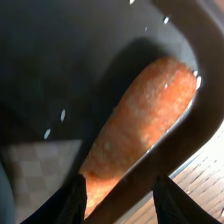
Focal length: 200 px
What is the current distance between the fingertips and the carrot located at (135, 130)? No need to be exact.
About 3 centimeters.

